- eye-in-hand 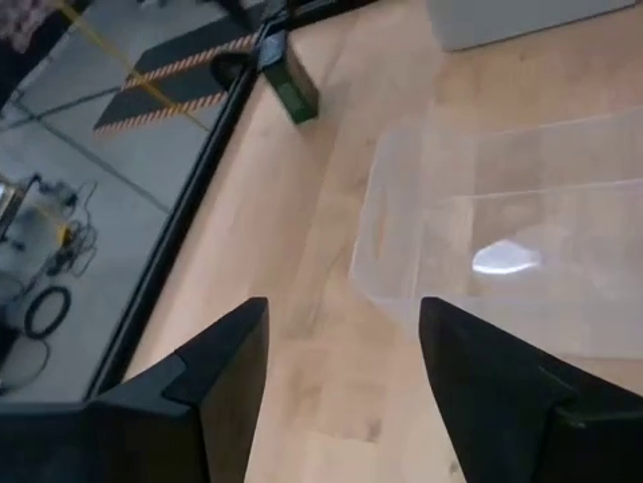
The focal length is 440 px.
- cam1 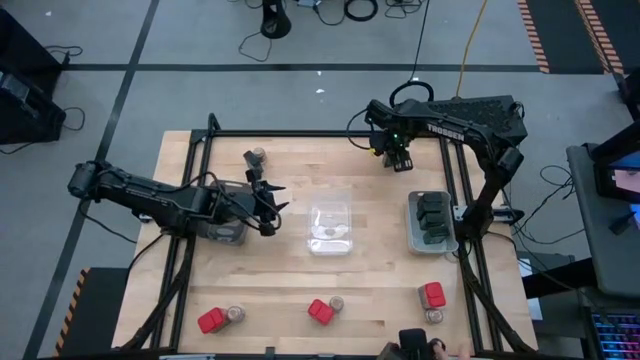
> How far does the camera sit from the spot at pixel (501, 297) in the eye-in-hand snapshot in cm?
28.6 cm
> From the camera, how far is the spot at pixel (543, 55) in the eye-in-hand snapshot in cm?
38.9 cm
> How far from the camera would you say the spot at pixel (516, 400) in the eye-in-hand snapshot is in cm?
6.8 cm
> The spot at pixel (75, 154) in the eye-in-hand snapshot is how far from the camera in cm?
302.0 cm
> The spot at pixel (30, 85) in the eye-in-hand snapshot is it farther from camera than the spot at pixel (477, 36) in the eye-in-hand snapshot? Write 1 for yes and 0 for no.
1
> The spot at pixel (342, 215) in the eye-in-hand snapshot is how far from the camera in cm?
38.9 cm
